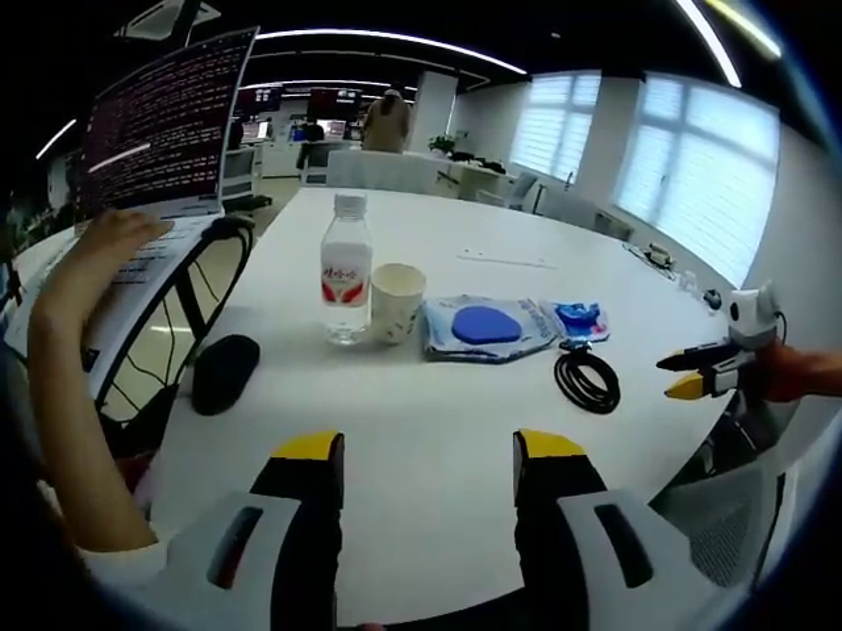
[INFO] approx. length of the paper cup near (395, 301): 10 centimeters
[INFO] the paper cup near (395, 301) span across: 6 centimeters
[INFO] larger camera distance the black mouse near (224, 375) or the small blue packet near (576, 318): The small blue packet
[INFO] the white table near (433, 408)–the black mouse near (224, 375) distance: 22 centimeters
